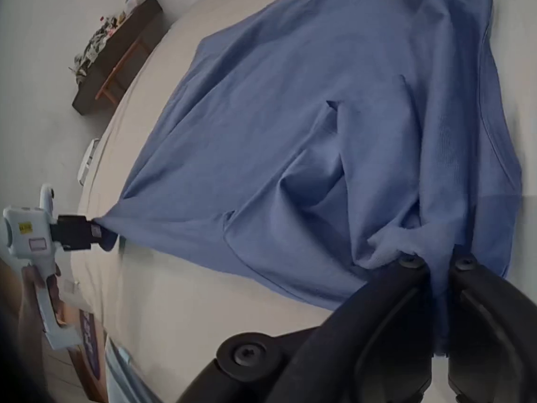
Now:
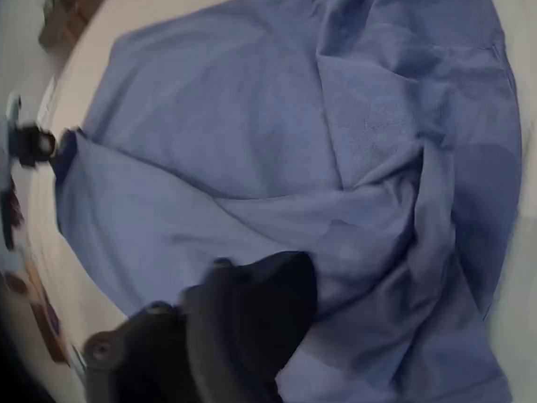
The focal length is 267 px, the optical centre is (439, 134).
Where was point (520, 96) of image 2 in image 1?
[516, 35]
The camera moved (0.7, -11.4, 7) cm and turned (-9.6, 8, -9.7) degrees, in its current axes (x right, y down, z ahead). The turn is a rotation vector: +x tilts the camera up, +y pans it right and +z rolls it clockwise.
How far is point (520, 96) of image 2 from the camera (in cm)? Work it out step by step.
In image 1: (516, 35)
Lens distortion: too large to triangulate
Depth by eye: about 19.6 cm
